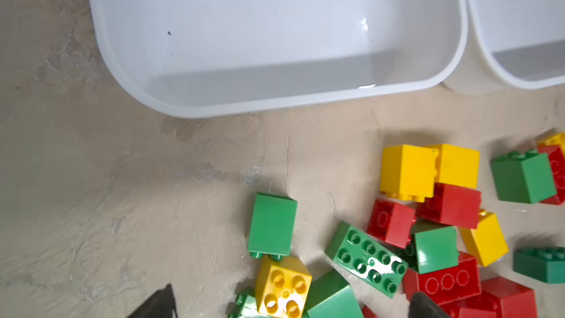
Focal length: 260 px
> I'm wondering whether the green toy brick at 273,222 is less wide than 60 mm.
yes
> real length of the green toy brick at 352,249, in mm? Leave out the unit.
69
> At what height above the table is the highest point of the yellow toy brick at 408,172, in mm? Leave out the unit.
31
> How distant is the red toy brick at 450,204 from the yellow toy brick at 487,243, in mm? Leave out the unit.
68
